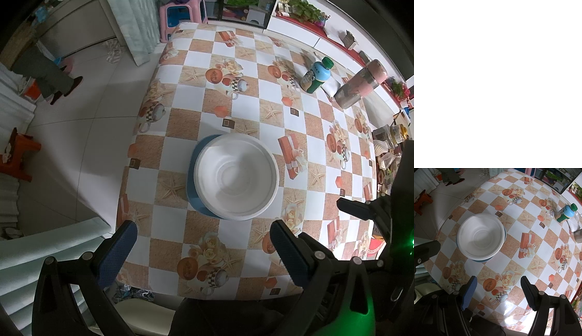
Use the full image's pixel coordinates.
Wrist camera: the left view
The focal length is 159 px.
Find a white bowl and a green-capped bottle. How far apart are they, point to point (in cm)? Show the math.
White bowl: at (236, 177), depth ≈ 27.2 cm
Green-capped bottle: at (316, 75), depth ≈ 25.3 cm
Offset across the image ≈ 33.2 cm
Depth offset = 27.2 − 25.3 = 1.9 cm
Straight-line distance = √(offset across the image² + depth offset²) = √(33.2² + 1.9²) = 33.3 cm
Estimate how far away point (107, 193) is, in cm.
83.1
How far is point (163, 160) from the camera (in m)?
0.292
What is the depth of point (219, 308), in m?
0.238
